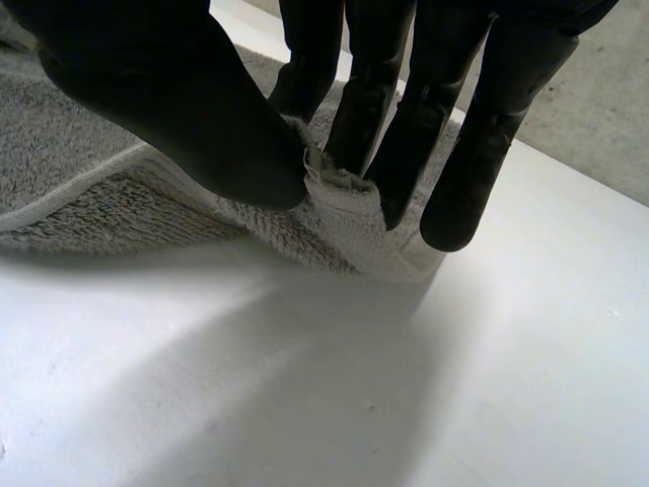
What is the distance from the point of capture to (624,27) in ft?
1.586

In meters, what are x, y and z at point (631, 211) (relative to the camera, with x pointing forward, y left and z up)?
(0.473, -0.371, 0.034)

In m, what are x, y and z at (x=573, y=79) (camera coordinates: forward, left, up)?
(0.529, -0.338, 0.215)

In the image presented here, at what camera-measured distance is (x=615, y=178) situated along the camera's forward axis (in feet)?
1.750

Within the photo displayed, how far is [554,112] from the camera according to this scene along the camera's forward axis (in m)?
0.553

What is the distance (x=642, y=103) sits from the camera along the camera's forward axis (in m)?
0.494

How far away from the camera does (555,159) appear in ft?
1.823

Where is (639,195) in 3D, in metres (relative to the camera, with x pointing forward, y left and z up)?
(0.523, -0.421, 0.059)

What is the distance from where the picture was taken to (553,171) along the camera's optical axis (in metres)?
0.518

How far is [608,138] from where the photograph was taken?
525 mm

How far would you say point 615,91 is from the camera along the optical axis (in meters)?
0.507

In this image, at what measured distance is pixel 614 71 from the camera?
501 mm
